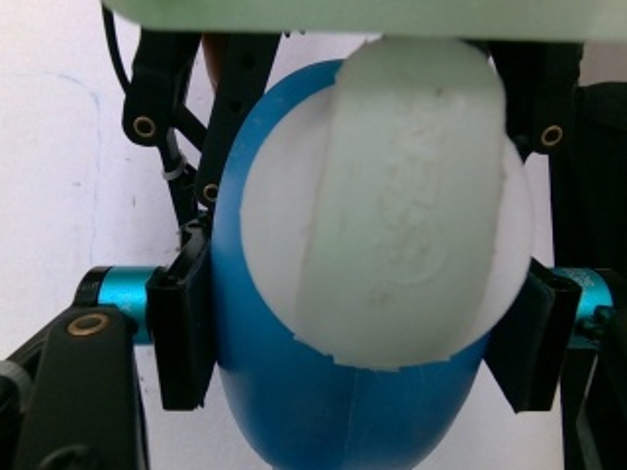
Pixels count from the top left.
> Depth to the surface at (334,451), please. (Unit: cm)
I'd say 8.5 centimeters.
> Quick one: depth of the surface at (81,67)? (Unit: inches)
The camera is 11.0 inches from the surface at (81,67).
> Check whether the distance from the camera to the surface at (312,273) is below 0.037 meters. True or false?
false
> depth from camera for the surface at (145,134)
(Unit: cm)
It's roughly 12.7 centimeters from the lens.
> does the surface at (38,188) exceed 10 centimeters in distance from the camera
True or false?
true
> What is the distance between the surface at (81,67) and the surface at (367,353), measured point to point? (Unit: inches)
It comes to 11.8 inches.
